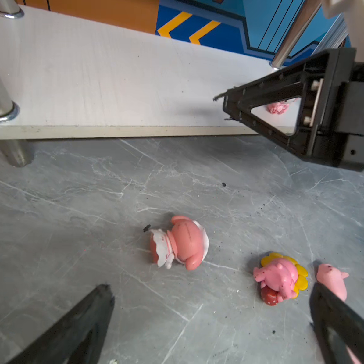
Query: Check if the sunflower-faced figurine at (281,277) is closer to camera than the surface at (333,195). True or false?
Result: true
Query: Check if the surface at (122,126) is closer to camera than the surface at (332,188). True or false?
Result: true
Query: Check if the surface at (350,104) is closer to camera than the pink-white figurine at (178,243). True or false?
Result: true
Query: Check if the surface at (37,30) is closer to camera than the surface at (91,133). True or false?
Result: false
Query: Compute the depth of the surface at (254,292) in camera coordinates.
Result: 24.2 cm
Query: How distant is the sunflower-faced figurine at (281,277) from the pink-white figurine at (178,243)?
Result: 11.9 cm
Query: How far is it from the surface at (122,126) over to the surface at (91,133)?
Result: 3.1 cm
